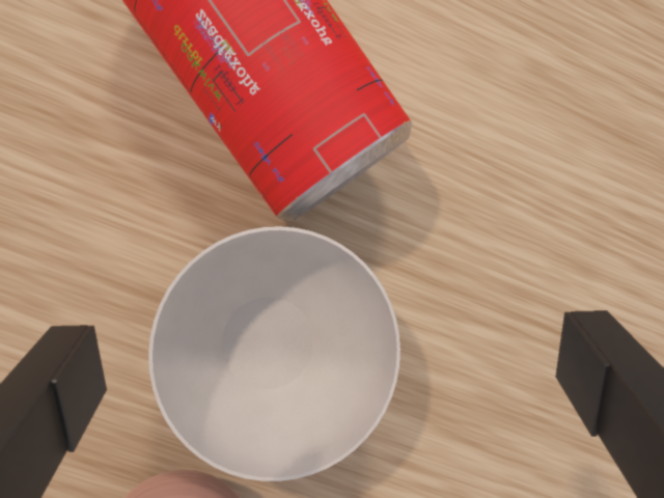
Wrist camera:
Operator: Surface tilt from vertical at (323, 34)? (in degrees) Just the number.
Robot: 65
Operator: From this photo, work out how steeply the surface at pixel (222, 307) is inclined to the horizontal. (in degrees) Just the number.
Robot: 37
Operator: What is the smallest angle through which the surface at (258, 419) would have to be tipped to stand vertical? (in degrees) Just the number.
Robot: 44
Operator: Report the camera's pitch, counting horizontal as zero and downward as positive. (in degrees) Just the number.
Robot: 78
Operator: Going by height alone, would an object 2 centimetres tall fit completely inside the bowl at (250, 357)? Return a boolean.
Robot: True
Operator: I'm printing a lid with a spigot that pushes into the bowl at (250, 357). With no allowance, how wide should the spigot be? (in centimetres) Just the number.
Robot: 9
